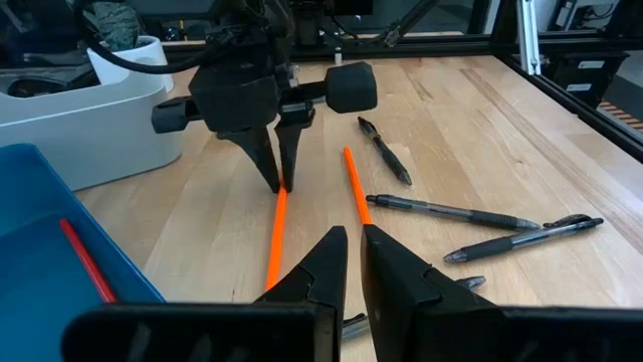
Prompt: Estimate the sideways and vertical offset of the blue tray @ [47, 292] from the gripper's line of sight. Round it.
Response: 21 centimetres left, 9 centimetres down.

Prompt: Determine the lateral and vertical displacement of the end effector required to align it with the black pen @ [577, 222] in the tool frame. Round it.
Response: 19 centimetres right, 6 centimetres down.

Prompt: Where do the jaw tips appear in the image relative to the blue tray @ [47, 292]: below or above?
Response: Above.

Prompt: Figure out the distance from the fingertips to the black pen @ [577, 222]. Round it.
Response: ~24 centimetres.

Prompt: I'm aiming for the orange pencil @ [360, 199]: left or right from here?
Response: Right.

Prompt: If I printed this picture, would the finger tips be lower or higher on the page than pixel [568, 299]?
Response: Higher.

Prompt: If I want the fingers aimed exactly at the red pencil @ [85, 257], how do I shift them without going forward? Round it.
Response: 19 centimetres left, 8 centimetres down.

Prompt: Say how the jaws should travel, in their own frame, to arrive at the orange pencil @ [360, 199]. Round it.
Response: 2 centimetres right, 6 centimetres down, 17 centimetres forward.

